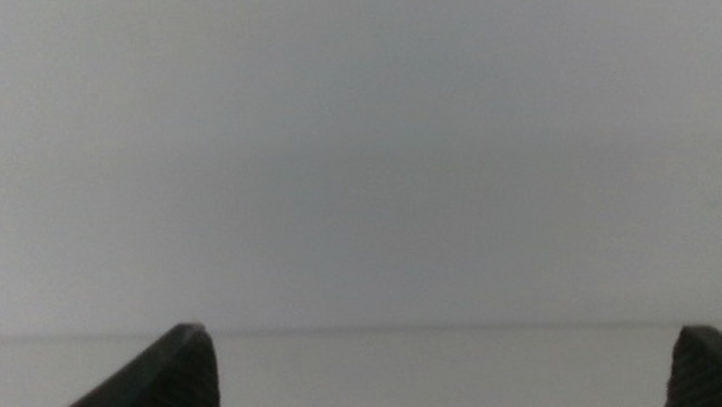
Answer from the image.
Relative to the camera, is the point at 443,244 farther off than the point at 702,399?
A) No
B) Yes
B) Yes
How far away from the viewer does the point at 188,40 sit?
A) 0.564 m
B) 1.204 m
A) 0.564 m
Need depth of the point at 361,131 from the camera.
A) 1.061 m
B) 0.587 m
B) 0.587 m
